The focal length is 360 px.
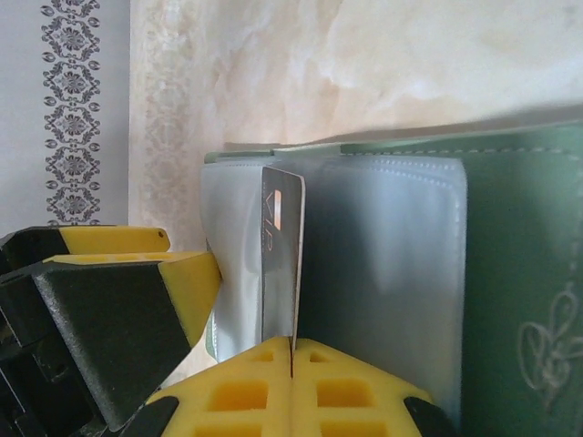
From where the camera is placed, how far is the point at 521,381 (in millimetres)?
61

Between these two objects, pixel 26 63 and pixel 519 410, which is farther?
pixel 26 63

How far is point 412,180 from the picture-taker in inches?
2.78

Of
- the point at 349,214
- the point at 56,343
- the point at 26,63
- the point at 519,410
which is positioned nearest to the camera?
the point at 519,410

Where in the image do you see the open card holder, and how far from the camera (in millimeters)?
[510,228], 63 millimeters

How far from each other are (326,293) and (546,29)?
73mm

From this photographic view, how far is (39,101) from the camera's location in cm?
49.9

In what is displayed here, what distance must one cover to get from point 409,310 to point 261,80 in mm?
113

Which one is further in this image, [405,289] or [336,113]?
[336,113]

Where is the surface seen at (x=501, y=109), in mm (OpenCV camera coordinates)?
(38, -21, 65)

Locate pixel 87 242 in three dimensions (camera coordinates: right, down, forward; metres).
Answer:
(-0.125, 0.012, 0.218)

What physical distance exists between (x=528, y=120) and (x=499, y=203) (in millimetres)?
15

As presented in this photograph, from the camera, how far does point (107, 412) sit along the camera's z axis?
0.118m

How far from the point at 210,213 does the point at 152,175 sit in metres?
0.227

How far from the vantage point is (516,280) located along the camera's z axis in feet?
0.203

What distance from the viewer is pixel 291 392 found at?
6.6cm

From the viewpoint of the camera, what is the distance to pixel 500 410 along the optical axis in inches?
2.55

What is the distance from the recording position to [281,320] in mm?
103
